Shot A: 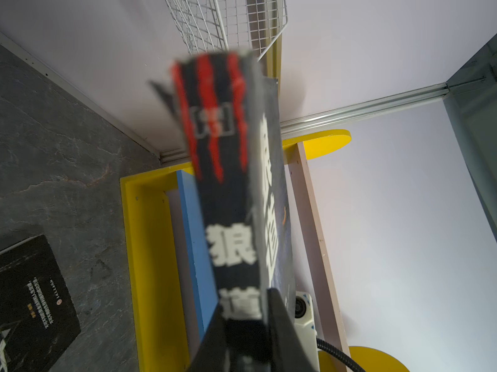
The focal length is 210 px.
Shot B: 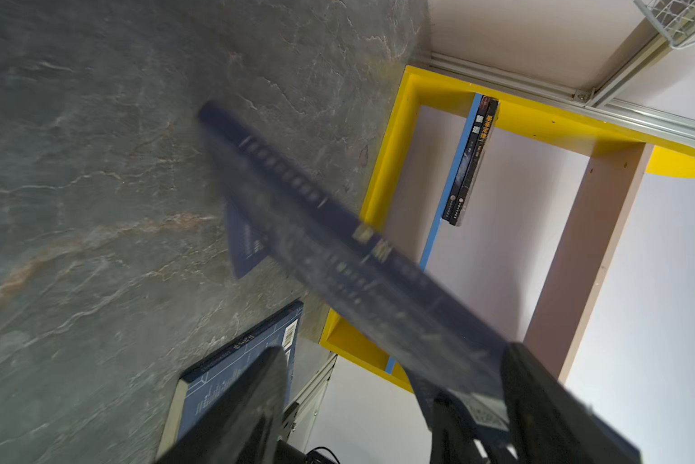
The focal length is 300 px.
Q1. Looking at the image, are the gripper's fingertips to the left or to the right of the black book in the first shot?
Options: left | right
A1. right

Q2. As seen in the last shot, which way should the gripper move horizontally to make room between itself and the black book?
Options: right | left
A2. left

